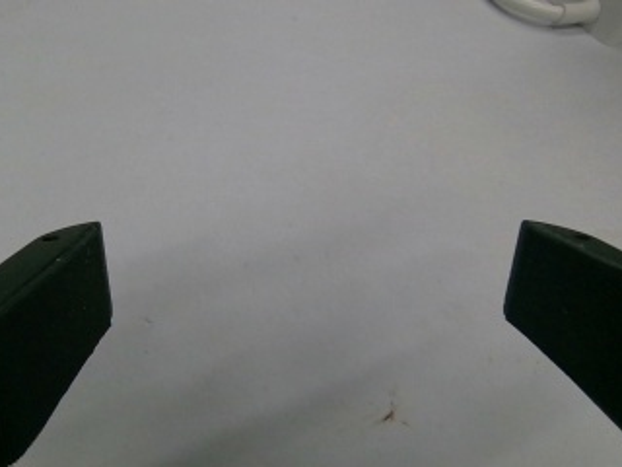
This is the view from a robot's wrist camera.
depth at the spot at pixel column 486, row 253: 15.9 cm
farther target (the spot at pixel column 502, row 195, the spot at pixel column 397, row 446): the spot at pixel column 502, row 195
the spot at pixel column 523, row 444–the spot at pixel column 426, row 370 distance: 3.3 cm
range the spot at pixel column 486, row 253 to the spot at pixel column 508, row 22: 15.6 cm
spatial distance the spot at pixel column 397, row 446 to the spot at pixel column 502, row 195: 10.6 cm
the spot at pixel column 88, row 261 distance from viewpoint: 7.7 cm
